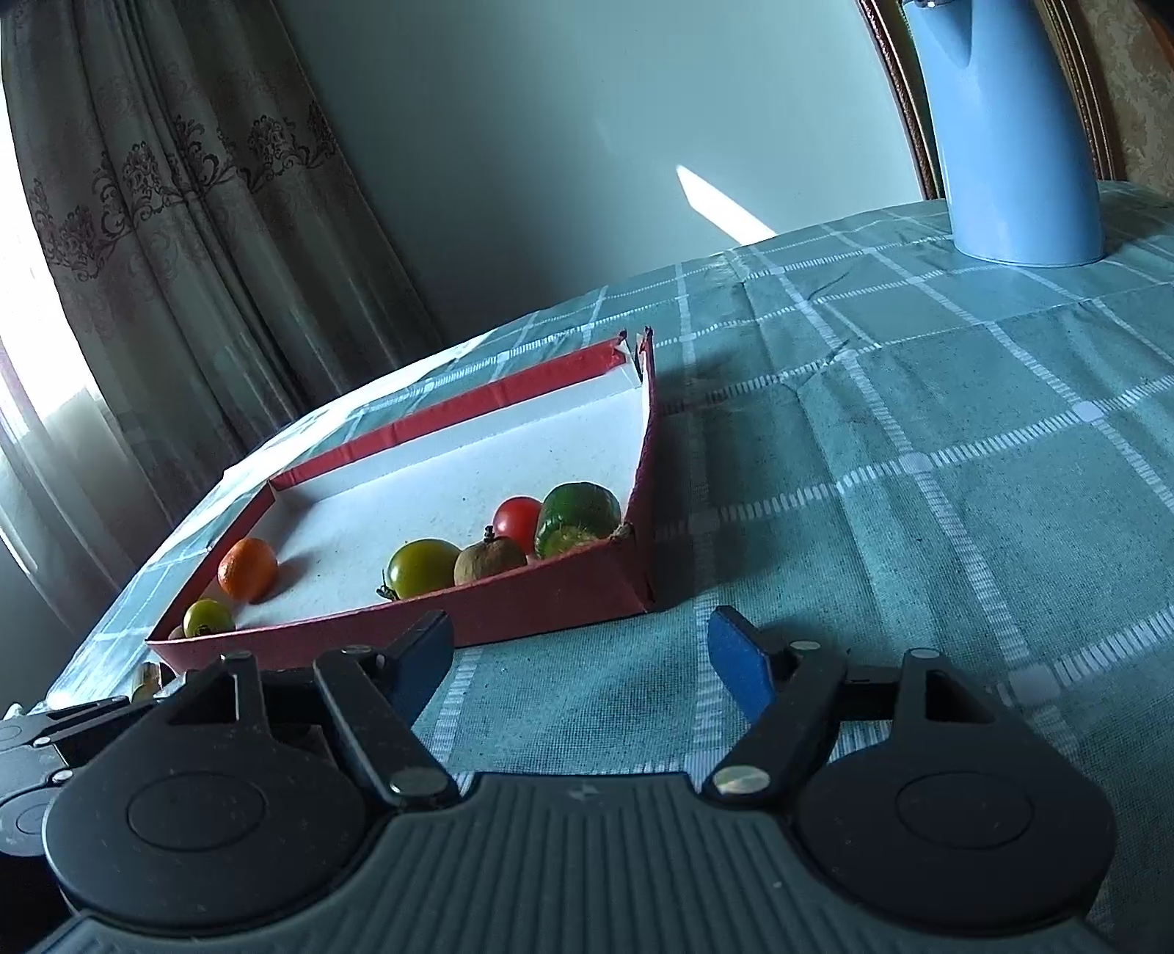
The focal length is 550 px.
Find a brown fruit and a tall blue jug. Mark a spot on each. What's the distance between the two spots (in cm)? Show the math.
Brown fruit: at (495, 555), depth ≈ 20.7 cm
Tall blue jug: at (996, 180), depth ≈ 26.6 cm
Gap in the image plane ≈ 41.9 cm
Depth gap = 26.6 - 20.7 = 5.9 cm
Total distance = √(gap in the image plane² + depth gap²) = √(41.9² + 5.9²) = 42.3 cm
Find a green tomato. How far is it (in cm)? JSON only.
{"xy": [205, 617], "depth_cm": 25.9}
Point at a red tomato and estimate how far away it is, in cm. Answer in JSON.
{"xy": [515, 521], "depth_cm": 22.6}
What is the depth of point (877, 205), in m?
0.81
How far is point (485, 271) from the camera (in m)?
1.24
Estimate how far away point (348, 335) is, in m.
1.21
